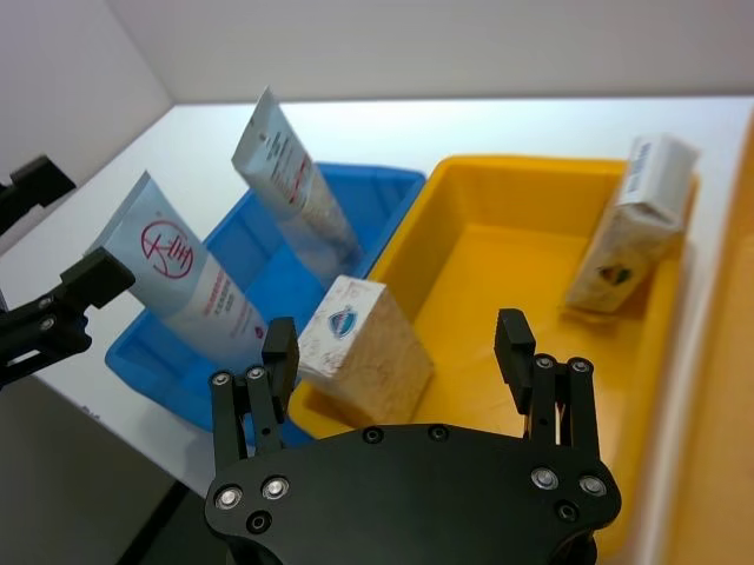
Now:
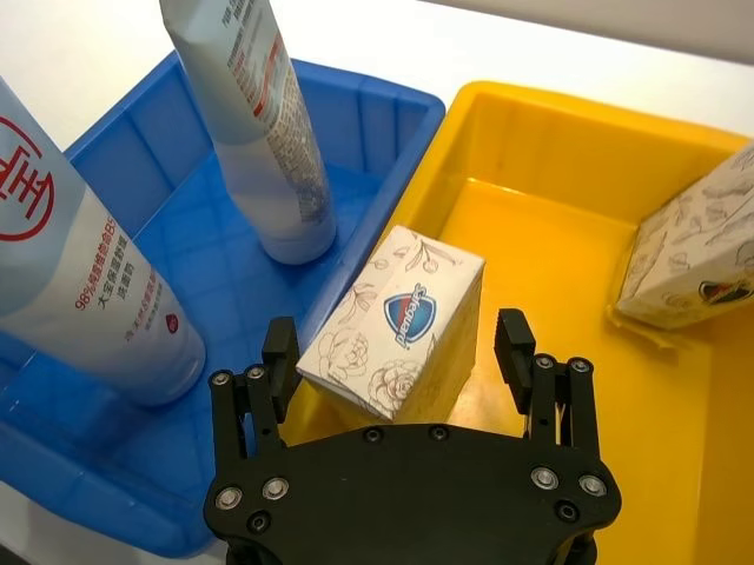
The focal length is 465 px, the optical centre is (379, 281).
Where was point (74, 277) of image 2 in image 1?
[202, 299]
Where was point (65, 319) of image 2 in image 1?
[198, 320]
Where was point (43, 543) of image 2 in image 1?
[193, 473]
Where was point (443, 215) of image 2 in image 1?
[442, 252]
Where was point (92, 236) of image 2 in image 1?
[211, 278]
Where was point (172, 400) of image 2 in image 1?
hidden
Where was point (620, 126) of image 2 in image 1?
[546, 170]
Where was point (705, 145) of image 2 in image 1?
[608, 173]
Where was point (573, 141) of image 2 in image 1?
[522, 186]
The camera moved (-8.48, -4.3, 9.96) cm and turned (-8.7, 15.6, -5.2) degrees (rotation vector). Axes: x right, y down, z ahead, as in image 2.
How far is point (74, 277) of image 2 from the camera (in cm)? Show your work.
In image 1: (202, 299)
Lens distortion: small
With the camera's turn undone = (202, 299) rotated by (8.7, -15.6, 5.2) degrees = (35, 199)
Parallax in y = 199 - 277 = -78 px
Pixels from centre = 199 - 281 = -82 px
Depth = (focal length * move down - pixels from centre * move ahead) / parallax = (465 * (-4.3) - (-82) * 9.96) / (-78) = (-1999.5 - (-816.72)) / (-78) = -1182.78 / (-78) = 15.2 cm
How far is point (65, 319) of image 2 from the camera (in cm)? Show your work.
In image 1: (198, 320)
Lens distortion: small
With the camera's turn undone = (198, 320) rotated by (8.7, -15.6, 5.2) degrees = (30, 224)
Parallax in y = 224 - 319 = -95 px
Pixels from centre = 224 - 281 = -57 px
Depth = (focal length * move down - pixels from centre * move ahead) / parallax = (465 * (-4.3) - (-57) * 9.96) / (-95) = (-1999.5 - (-567.72)) / (-95) = -1431.78 / (-95) = 15.1 cm
